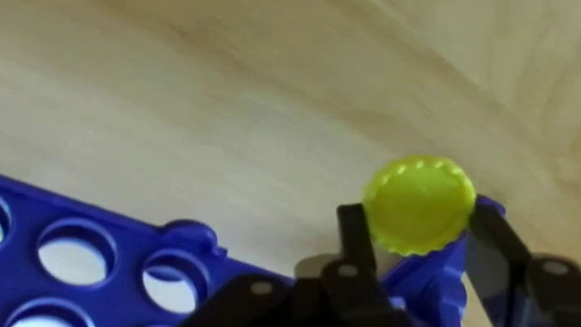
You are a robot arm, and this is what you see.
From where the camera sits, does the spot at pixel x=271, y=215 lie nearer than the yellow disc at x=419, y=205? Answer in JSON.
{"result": false}
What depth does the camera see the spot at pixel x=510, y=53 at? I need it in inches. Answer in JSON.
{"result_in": 8.6}
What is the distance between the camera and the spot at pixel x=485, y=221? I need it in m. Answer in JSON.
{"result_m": 0.153}
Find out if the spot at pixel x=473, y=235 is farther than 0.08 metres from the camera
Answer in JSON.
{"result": true}
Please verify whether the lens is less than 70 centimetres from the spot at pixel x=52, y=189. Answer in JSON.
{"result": true}
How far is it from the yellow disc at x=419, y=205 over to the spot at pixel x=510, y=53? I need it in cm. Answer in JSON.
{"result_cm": 8.8}
